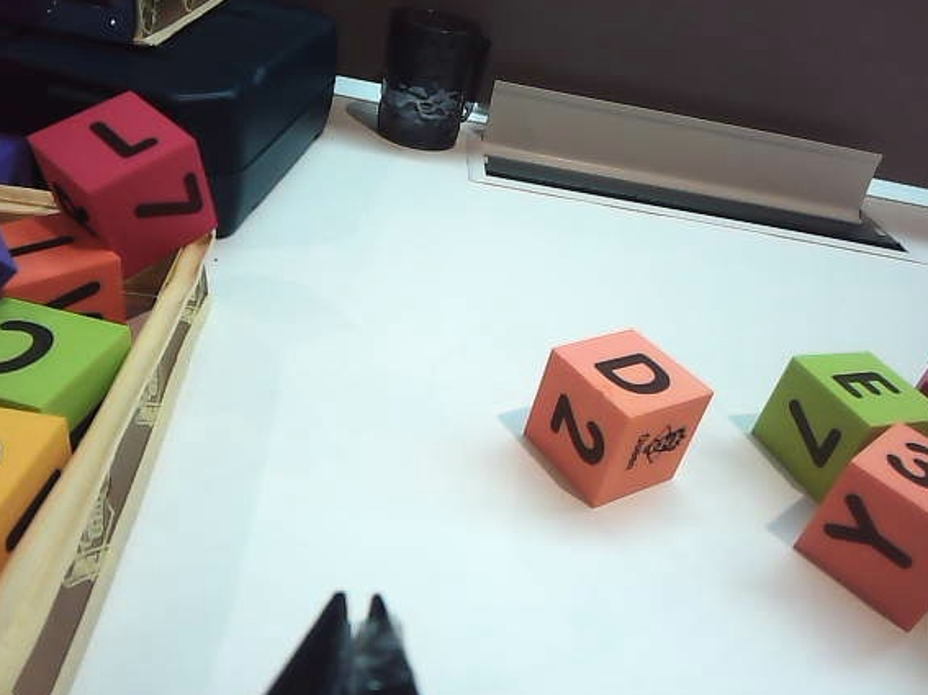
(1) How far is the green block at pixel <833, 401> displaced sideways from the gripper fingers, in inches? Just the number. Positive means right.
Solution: 7
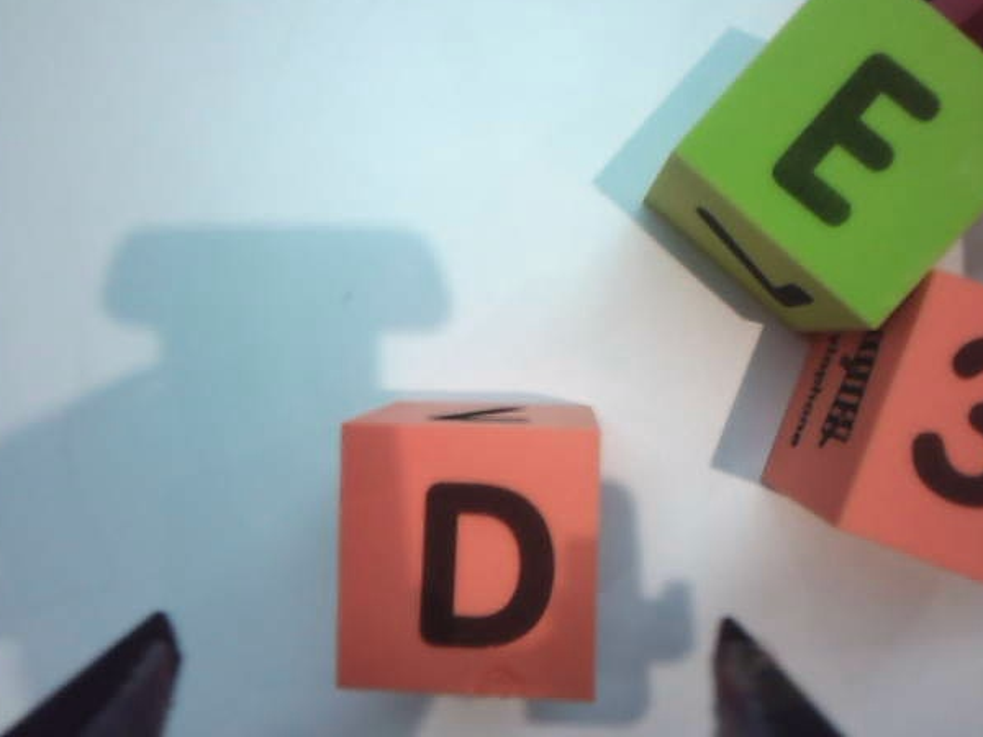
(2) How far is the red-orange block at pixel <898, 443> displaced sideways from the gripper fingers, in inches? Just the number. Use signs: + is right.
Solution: 3
